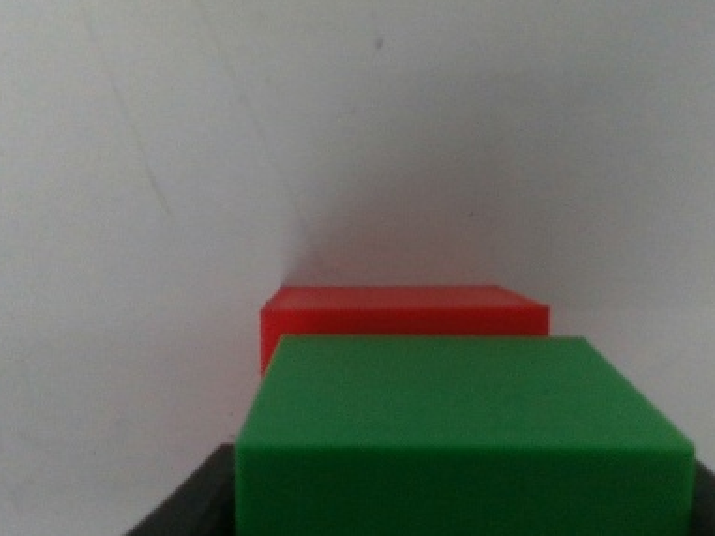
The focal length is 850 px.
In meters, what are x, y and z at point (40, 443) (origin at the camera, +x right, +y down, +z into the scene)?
(-0.070, 0.039, 0.192)

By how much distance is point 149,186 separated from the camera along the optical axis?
7.34 inches

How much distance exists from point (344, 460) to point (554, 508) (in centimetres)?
2.6

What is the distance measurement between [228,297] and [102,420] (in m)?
0.040

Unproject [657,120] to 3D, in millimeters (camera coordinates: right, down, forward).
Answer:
(67, -33, 189)

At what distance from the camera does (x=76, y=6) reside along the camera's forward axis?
182 mm

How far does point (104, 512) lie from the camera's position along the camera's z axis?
195 mm

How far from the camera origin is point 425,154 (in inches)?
7.40

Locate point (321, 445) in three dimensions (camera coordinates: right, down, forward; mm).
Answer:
(-4, 20, 98)

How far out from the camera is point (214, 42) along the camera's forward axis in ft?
0.604

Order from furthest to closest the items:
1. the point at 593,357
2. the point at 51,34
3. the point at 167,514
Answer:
the point at 51,34, the point at 593,357, the point at 167,514

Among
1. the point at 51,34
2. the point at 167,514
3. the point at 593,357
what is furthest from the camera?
the point at 51,34

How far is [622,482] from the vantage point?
0.326ft

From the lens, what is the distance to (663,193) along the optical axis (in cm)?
19.0

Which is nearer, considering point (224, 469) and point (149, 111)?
point (224, 469)

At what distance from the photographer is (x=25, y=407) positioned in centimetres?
19.1

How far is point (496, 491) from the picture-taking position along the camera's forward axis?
0.323 ft

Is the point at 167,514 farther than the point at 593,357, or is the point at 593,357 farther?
the point at 593,357

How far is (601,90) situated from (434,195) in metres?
0.044

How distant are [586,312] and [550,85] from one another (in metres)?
0.052

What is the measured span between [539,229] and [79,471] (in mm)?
117

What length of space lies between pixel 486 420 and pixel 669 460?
2.2 centimetres

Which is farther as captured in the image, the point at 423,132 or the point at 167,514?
the point at 423,132
